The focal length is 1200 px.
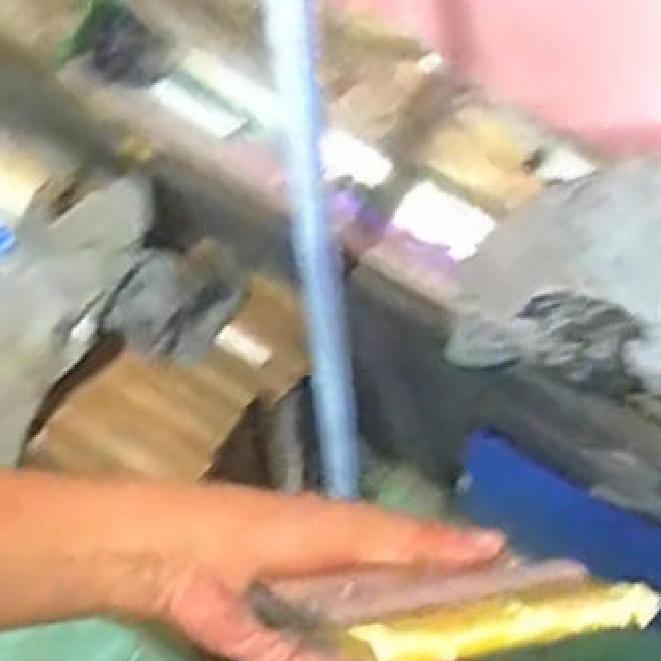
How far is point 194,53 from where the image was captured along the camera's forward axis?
864 mm

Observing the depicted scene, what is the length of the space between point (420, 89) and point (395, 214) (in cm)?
8.4

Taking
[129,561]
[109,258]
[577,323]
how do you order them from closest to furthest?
[129,561] → [577,323] → [109,258]

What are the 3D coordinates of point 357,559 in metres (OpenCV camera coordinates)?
(0.011, 0.091, 0.473)

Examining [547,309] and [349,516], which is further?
[547,309]

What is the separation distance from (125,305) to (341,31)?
0.909 feet

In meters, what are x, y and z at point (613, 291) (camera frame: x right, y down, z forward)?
(0.162, -0.022, 0.685)

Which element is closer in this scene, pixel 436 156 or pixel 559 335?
pixel 559 335

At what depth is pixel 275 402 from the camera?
100.9cm

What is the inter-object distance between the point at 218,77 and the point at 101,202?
5.73 inches

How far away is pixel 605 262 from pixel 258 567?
31.0cm

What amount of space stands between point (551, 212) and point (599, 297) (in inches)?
2.33

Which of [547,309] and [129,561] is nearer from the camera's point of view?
[129,561]

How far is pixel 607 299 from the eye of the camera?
68.6cm

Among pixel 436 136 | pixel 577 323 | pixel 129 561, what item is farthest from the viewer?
pixel 436 136

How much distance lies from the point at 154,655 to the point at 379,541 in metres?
1.017

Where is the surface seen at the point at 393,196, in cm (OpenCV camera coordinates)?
(4.3, -8.7, 80.4)

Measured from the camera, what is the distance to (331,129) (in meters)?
0.786

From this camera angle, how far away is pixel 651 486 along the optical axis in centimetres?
92.3

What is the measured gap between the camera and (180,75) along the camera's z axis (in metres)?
0.867

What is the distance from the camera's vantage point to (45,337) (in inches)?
37.37

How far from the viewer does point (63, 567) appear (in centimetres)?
46.6

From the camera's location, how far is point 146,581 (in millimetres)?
477
